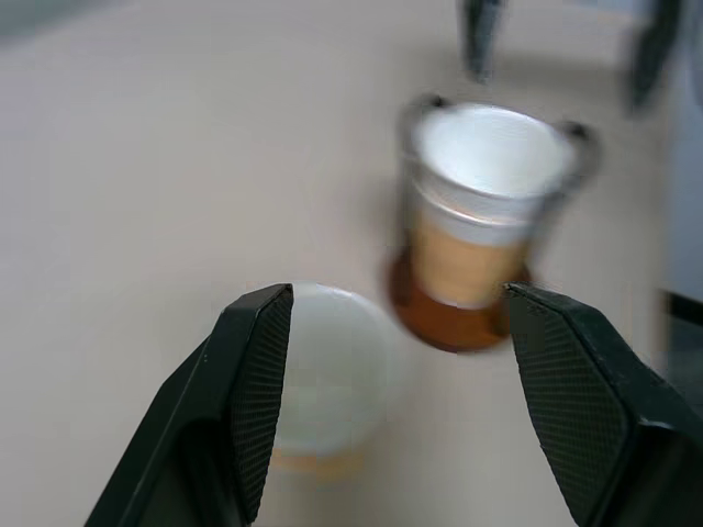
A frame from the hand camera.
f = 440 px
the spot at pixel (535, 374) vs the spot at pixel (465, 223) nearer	the spot at pixel (535, 374)
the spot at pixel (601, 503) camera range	0.064 m
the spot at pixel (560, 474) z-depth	0.075 m
